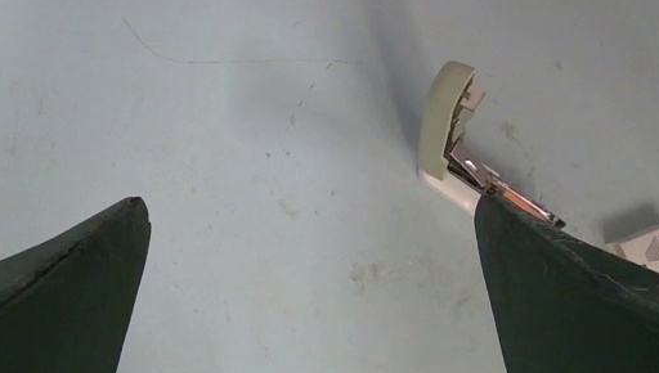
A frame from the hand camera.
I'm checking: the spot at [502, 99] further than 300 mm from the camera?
yes
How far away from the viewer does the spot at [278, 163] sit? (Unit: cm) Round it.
36 cm from the camera.
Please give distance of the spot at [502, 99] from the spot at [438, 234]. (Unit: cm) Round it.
Looks like 11 cm.
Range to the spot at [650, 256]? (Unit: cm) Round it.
The camera is 39 cm from the spot at [650, 256].
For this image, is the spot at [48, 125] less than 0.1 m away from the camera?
no
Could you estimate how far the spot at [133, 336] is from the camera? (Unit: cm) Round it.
It's 32 cm away.
